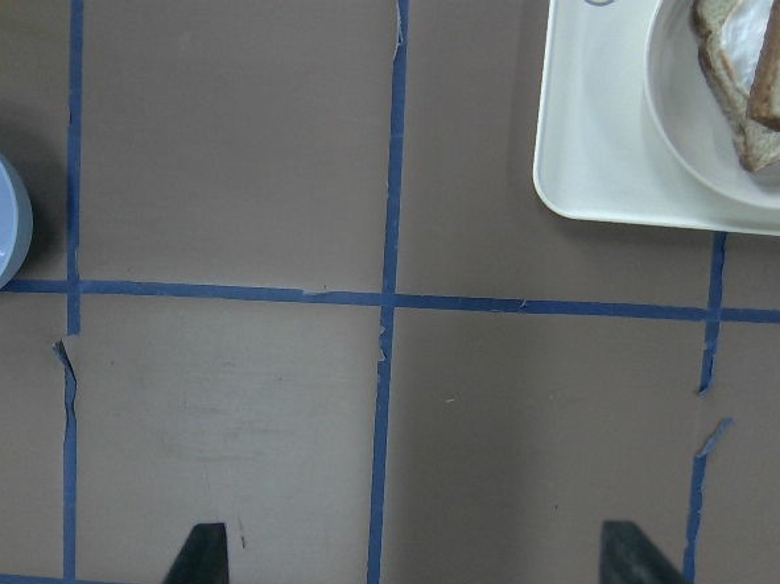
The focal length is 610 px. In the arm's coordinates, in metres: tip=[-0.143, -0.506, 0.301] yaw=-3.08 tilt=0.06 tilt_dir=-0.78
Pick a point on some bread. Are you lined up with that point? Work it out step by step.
Bread: at (755, 141)
Going straight down, the gripper lands at: (393, 369)
Gap right in the image ~ 0.254 m
Gap up in the image ~ 0.162 m
Image right, in the arm's axes = (cos(yaw), sin(yaw)) = (cos(-3.08), sin(-3.08)) = (-0.998, -0.062)
Image up, in the arm's axes = (-sin(yaw), cos(yaw)) = (0.062, -0.998)
Move = gap right * image right + gap up * image up = 0.254 * (-0.998, -0.062) + 0.162 * (0.062, -0.998) = (-0.243, -0.177) m
Goal = tip + move = (-0.143, -0.506) + (-0.243, -0.177) = (-0.386, -0.683) m
Length of the move = sqrt((-0.243)**2 + (-0.177)**2) = 0.301 m
Lined up (within 0.02 m)? 0.301 >= 0.02, so no
